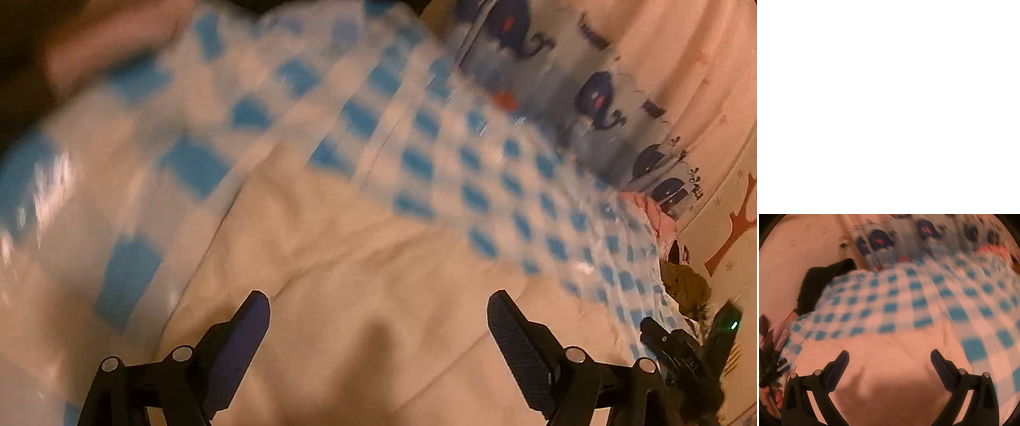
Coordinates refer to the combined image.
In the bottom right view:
[request] Would you say the checked sheet near [905, 299] or the point at [869, 249] is farther from the camera?
[reply] point at [869, 249]
[request] Given the point at [892, 278] and the point at [939, 323], return the one closer to the camera.
[reply] point at [939, 323]
[request] How far from the camera would you say the point at [944, 270] is, in cm? Number only.
[reply] 38.8
[request] The point at [869, 249] and the point at [881, 295]: distance, in cm? Number only.
[reply] 51.3
[request] Which of the point at [873, 238] and the point at [943, 328] is at the greater distance from the camera?
[reply] point at [873, 238]
[request] depth from camera for the point at [881, 295]
Use cm. Number only.
[reply] 47.1
